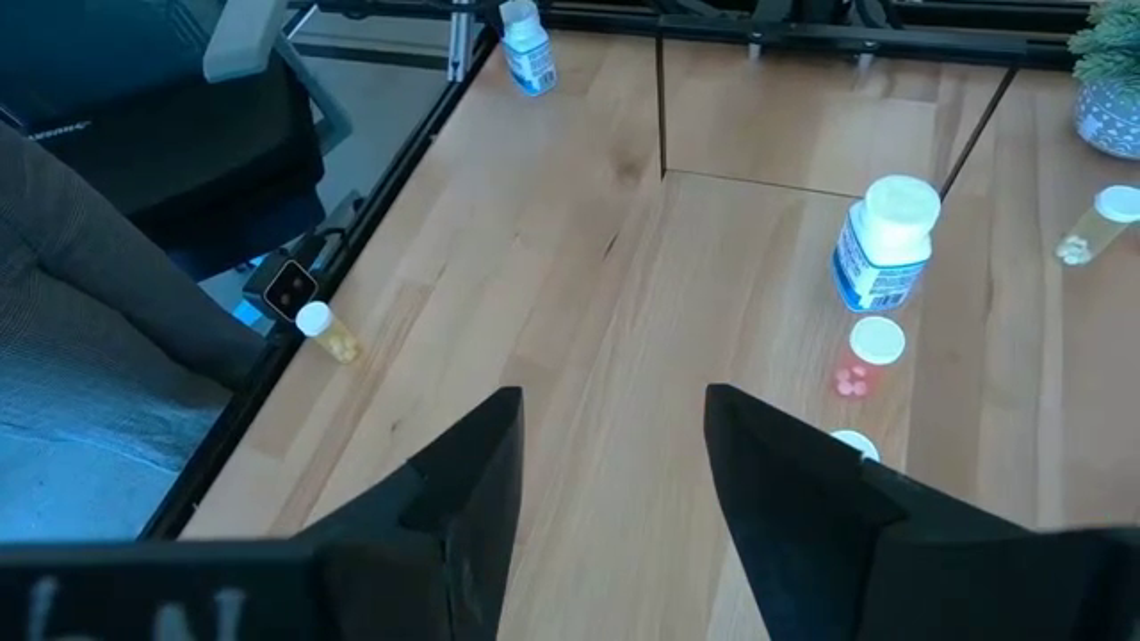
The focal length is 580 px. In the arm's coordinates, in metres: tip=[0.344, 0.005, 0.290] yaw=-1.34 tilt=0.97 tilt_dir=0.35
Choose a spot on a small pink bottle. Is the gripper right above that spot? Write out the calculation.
Small pink bottle: pixel (877, 344)
Where the gripper would land: (658, 606)
Error right in the image ~ 0.129 m
Error up in the image ~ 0.117 m
Image right, in the arm's axes = (cos(yaw), sin(yaw)) = (cos(-1.34), sin(-1.34)) = (0.229, -0.973)
Image up, in the arm's axes = (-sin(yaw), cos(yaw)) = (0.973, 0.229)
Move = error right * image right + error up * image up = 0.129 * (0.229, -0.973) + 0.117 * (0.973, 0.229) = (0.143, -0.099) m
Target = tip + move = (0.344, 0.005) + (0.143, -0.099) = (0.487, -0.094) m
Length of the move = sqrt(0.143**2 + (-0.099)**2) = 0.174 m
Lined up (within 0.02 m)? 0.174 >= 0.02, so no
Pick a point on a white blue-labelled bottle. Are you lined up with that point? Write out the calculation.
White blue-labelled bottle: pixel (880, 257)
Where the gripper would land: (658, 606)
Error right in the image ~ 0.146 m
Error up in the image ~ 0.174 m
Image right, in the arm's axes = (cos(yaw), sin(yaw)) = (cos(-1.34), sin(-1.34)) = (0.229, -0.973)
Image up, in the arm's axes = (-sin(yaw), cos(yaw)) = (0.973, 0.229)
Move = error right * image right + error up * image up = 0.146 * (0.229, -0.973) + 0.174 * (0.973, 0.229) = (0.203, -0.102) m
Target = tip + move = (0.344, 0.005) + (0.203, -0.102) = (0.547, -0.097) m
Length of the move = sqrt(0.203**2 + (-0.102)**2) = 0.227 m
Lined up (within 0.02 m)? 0.227 >= 0.02, so no
